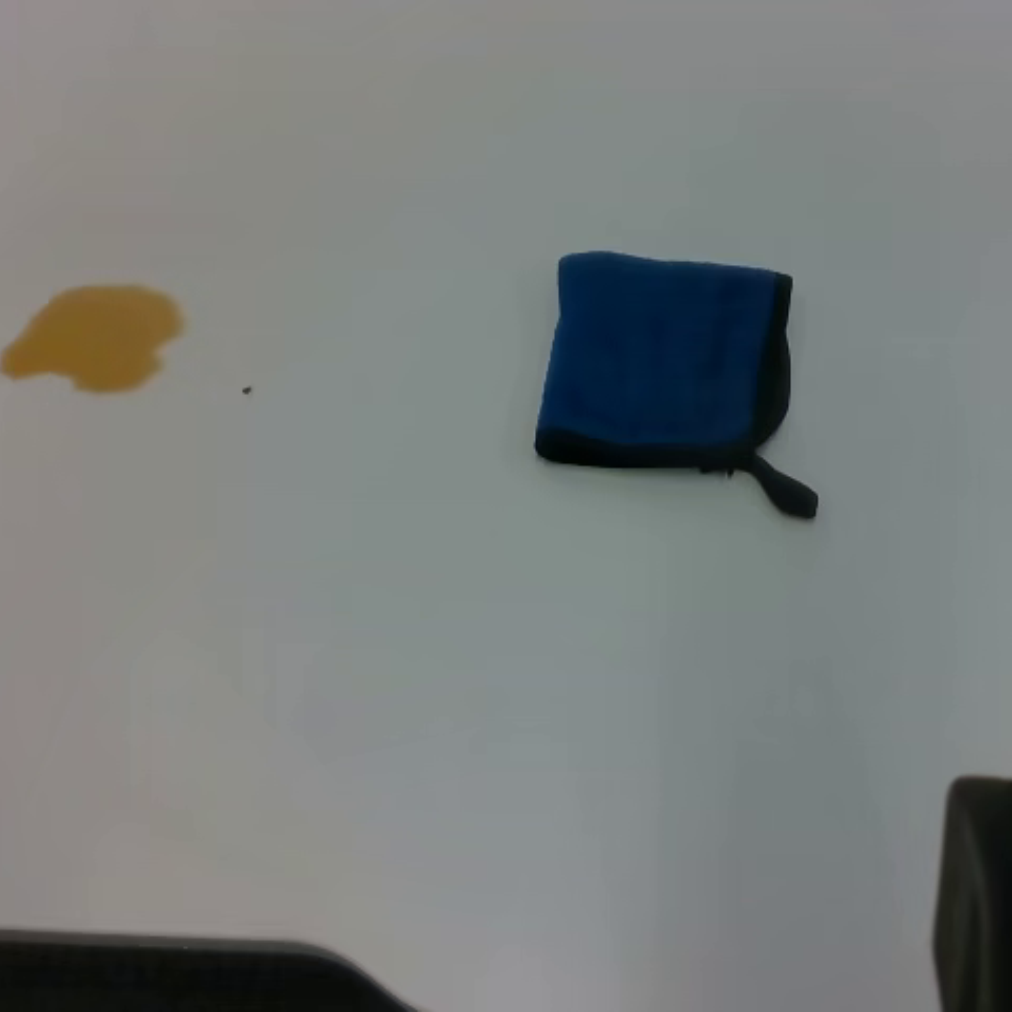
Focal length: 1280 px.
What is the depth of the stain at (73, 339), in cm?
58.3
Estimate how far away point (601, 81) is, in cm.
69.4
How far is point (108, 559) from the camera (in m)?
0.537
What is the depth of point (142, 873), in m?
0.469
